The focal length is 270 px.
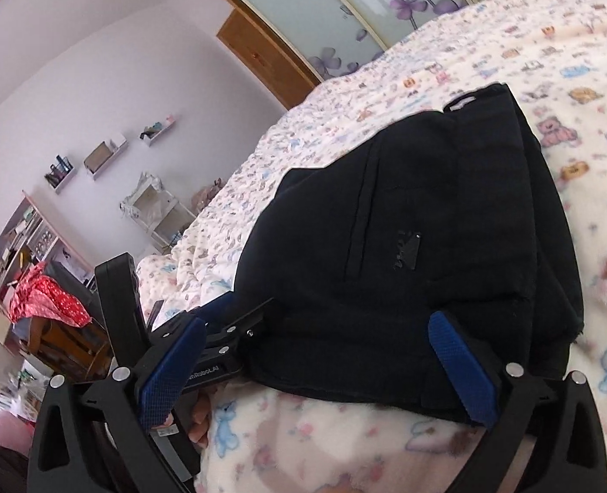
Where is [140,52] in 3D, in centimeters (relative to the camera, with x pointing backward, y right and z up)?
(-208.2, -196.1, 222.9)

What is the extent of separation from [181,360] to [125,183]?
268.8 cm

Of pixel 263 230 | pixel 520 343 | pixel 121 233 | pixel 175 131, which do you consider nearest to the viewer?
pixel 520 343

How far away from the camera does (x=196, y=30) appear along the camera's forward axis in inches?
99.47

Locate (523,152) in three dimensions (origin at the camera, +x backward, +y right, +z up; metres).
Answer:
(-0.106, 0.123, 0.053)

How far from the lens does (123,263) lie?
15.7 centimetres

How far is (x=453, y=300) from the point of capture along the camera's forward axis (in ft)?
0.359

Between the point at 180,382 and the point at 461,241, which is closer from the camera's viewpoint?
the point at 180,382

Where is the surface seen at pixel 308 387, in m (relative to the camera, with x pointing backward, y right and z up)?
(-0.140, 0.002, -0.081)

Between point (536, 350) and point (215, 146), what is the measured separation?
10.114ft

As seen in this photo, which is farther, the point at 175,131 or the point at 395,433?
the point at 175,131

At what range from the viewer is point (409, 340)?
0.118 metres

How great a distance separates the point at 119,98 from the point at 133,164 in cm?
80.6

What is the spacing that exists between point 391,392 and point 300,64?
2.710m

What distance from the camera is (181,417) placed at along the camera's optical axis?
0.176 m

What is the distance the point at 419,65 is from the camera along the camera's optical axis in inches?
21.99

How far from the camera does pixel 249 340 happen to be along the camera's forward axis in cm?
18.3

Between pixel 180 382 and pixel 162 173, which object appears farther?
pixel 162 173

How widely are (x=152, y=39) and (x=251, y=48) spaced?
1331 mm

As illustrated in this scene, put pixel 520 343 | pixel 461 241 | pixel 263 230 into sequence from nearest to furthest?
1. pixel 520 343
2. pixel 461 241
3. pixel 263 230

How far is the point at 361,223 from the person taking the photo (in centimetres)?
18.0

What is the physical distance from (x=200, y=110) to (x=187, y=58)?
2.685 ft

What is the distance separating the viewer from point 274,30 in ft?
6.279
